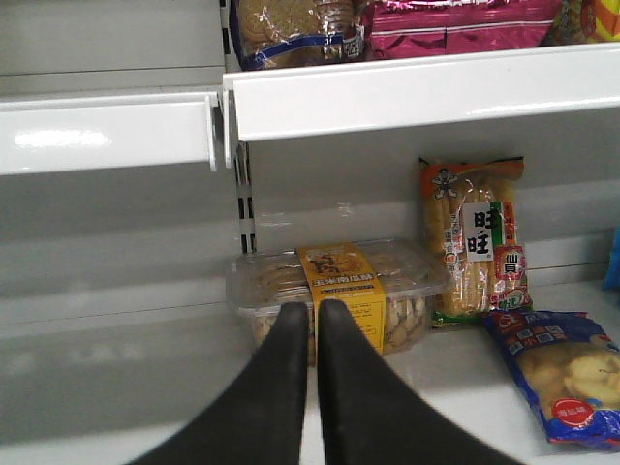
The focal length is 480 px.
To line up with the blue bag located at <562, 372>, the gripper must shift right.
The blue bag located at <562, 372> has a depth from the camera of 434 millimetres.
Viewed through the wrist-mounted camera, the blue bag located at <562, 372> is displaced vertically from the gripper's boresight by 213 millimetres down.
